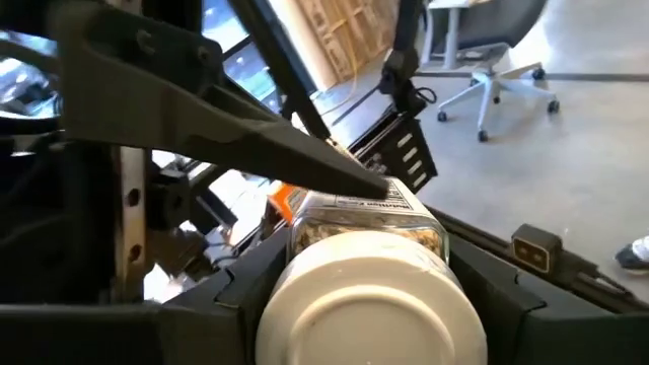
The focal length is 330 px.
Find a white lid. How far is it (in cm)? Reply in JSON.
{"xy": [368, 307], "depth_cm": 6.2}
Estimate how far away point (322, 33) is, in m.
3.44
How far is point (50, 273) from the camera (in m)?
0.10
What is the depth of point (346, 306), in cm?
6.2
